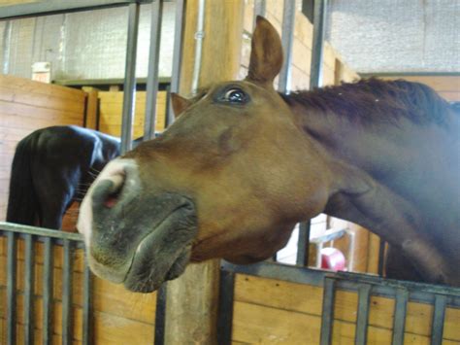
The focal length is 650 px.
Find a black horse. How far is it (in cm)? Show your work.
Position in the image: (55, 172)
Edge pixels: (7, 220), (97, 131)
Size in pixels = √((97 - 7)² + (220 - 131)²) = 127 px
Real size ≈ 85.0 cm
Distance = focal length × real size / size in pixels = 650 × 85.0 / 127 = 435.0 cm
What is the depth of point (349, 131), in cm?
210.9
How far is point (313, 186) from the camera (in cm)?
199.3
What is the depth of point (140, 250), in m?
1.773
